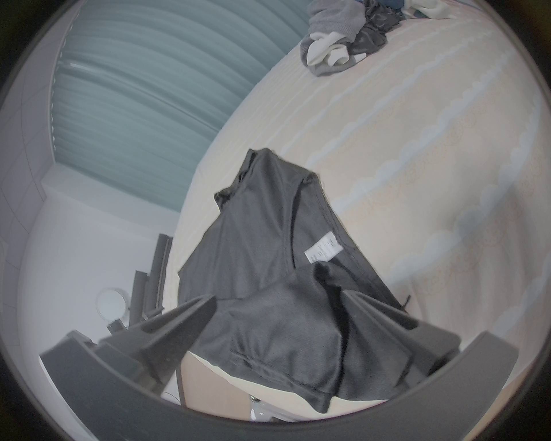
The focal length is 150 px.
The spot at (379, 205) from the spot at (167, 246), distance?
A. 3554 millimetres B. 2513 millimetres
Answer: B
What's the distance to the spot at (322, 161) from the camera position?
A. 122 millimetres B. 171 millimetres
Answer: B
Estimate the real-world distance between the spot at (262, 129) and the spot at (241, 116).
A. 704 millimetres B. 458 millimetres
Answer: B
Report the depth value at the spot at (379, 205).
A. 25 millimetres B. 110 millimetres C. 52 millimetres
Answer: B
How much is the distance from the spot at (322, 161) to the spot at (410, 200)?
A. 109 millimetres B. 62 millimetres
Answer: A
